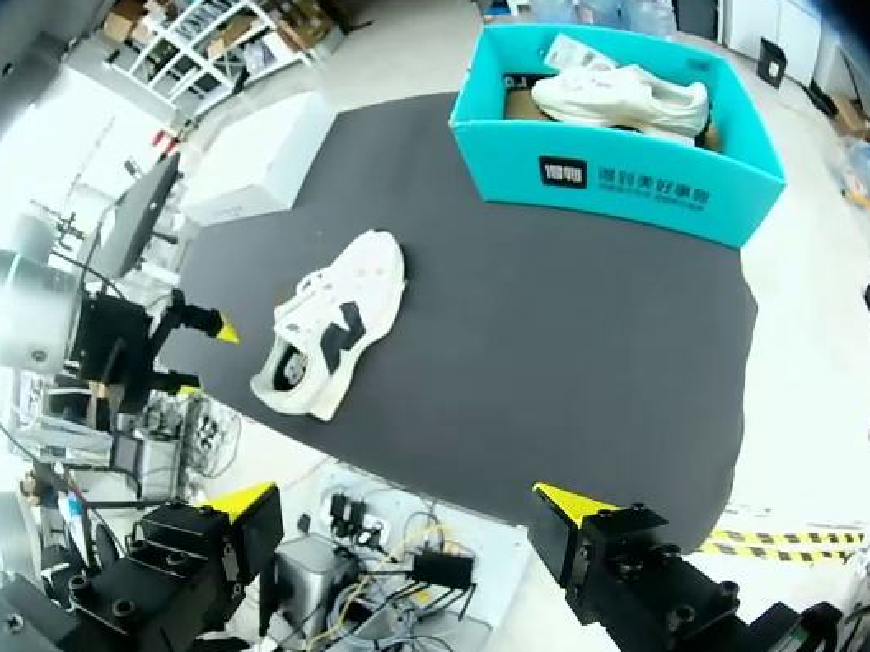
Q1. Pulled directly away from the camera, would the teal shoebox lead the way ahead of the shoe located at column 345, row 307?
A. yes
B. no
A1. B

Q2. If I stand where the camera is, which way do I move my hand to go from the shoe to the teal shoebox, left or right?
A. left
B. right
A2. B

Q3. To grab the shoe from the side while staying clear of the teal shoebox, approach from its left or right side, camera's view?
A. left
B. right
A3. A

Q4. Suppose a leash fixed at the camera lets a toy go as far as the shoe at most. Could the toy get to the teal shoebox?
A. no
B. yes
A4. B

